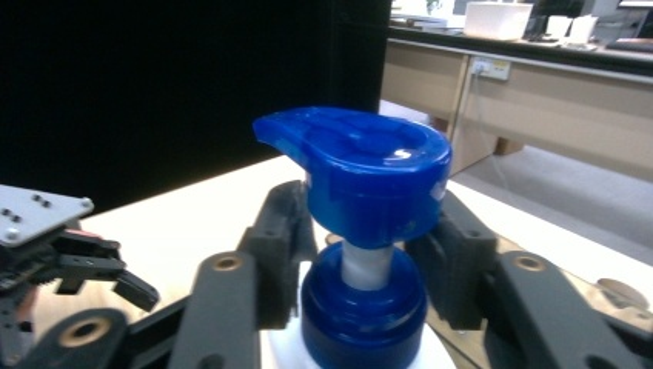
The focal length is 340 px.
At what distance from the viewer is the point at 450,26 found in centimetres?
160.2

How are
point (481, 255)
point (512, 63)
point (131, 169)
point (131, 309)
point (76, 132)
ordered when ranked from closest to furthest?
1. point (481, 255)
2. point (131, 309)
3. point (76, 132)
4. point (131, 169)
5. point (512, 63)

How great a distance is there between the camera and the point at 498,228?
0.488 metres

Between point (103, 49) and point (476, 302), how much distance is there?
1.229 meters

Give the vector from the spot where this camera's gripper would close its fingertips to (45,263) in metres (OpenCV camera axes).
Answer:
(-0.227, 0.055, 0.146)

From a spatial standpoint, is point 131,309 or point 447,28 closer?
point 131,309

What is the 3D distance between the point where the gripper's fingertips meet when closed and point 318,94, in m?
1.523

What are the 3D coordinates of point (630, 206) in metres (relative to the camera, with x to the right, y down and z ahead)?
(1.495, 0.111, 1.631)

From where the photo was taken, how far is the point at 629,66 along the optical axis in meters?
0.816

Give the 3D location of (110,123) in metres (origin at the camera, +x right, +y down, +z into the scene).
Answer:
(-0.698, -0.196, 1.075)

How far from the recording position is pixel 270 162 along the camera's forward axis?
0.654 m

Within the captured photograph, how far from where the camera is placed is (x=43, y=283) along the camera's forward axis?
26.4 centimetres

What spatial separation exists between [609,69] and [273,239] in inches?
43.52

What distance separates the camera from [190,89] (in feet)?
3.959

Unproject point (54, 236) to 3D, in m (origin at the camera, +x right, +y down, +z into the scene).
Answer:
(-0.208, 0.040, 0.255)

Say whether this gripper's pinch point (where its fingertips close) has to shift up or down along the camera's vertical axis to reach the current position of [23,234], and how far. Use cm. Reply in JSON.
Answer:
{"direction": "down", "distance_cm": 2.7}

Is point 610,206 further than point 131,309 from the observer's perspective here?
Yes

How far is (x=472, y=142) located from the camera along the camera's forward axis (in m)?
1.789

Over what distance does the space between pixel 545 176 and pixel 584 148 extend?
2.079 ft

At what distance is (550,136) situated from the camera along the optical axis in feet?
4.555

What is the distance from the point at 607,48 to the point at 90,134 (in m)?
1.873

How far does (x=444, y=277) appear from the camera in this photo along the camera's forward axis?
7.6 cm

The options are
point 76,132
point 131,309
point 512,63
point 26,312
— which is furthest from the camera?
point 512,63

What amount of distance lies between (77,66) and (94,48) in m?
0.072

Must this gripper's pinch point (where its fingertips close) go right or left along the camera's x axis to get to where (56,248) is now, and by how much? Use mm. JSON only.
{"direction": "left", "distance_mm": 232}

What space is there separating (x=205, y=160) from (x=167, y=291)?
1061 mm

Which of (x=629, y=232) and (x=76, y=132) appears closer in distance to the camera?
(x=76, y=132)
